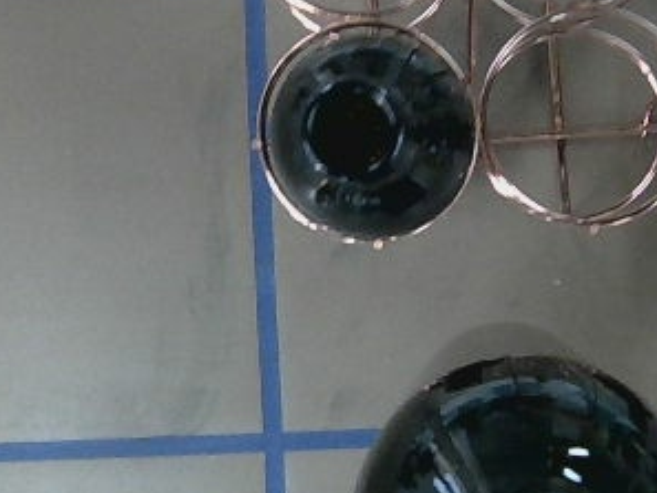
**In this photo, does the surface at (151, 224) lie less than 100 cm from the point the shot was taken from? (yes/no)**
Yes

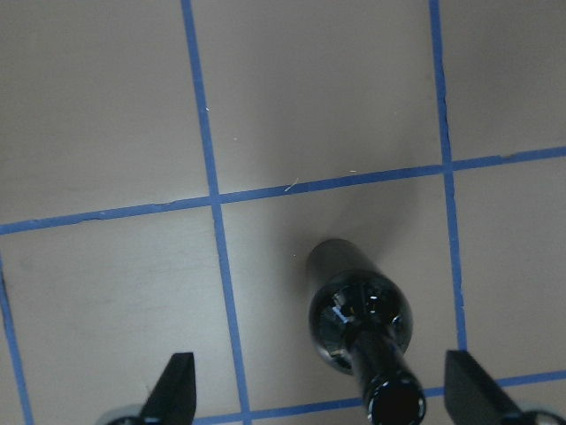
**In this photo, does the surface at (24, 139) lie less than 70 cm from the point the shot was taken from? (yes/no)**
Yes

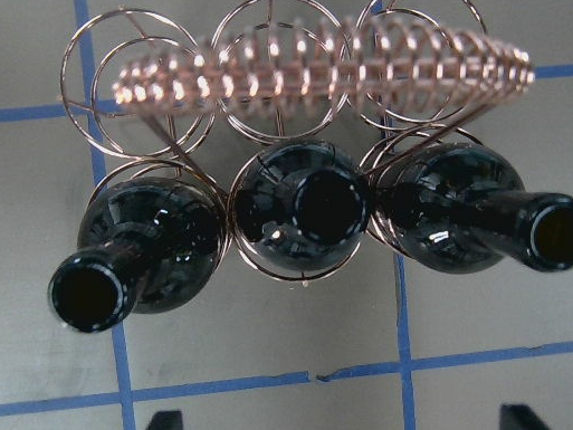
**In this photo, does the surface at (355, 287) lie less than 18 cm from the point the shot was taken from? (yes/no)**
No

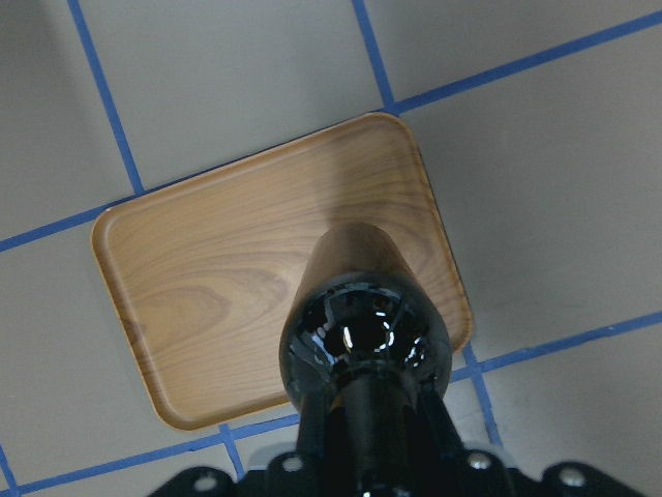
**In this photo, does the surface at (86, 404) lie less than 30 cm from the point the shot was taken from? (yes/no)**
No

